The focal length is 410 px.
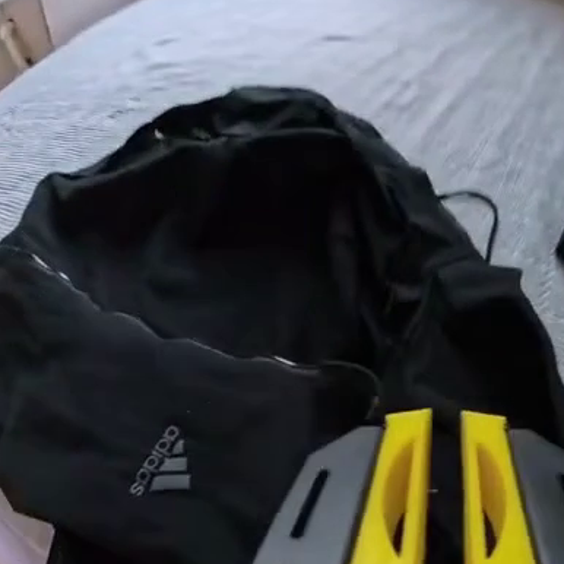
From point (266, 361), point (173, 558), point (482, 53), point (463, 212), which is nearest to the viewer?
point (173, 558)

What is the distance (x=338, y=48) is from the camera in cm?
81.4

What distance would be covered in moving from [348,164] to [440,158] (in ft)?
0.618

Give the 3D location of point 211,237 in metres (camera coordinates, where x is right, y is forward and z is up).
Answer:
(-0.076, 0.456, 0.048)

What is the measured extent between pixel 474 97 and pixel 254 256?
1.644ft

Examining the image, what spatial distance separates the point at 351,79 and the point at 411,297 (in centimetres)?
51.3

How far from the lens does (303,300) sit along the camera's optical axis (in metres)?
0.388

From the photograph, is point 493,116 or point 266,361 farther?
point 493,116

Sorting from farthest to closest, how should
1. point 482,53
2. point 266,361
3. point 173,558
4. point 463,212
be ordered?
point 482,53
point 463,212
point 266,361
point 173,558

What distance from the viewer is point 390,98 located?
65.3cm

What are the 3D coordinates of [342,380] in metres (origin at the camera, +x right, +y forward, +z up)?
(0.046, 0.313, -0.076)

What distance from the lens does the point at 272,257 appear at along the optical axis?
16.89 inches

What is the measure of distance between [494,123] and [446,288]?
40.1cm

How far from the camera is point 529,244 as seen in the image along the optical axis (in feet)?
1.363

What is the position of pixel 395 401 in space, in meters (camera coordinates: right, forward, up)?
(0.081, 0.286, -0.087)

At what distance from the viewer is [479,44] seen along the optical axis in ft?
2.718

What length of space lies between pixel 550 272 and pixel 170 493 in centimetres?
42.5

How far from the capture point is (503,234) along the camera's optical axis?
42.9 cm

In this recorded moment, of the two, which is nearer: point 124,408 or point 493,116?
point 124,408

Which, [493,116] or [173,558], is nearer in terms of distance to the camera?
[173,558]

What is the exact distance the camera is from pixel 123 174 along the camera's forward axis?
1.597 feet

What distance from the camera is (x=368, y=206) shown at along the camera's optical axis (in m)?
0.410

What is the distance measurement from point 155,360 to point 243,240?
159mm
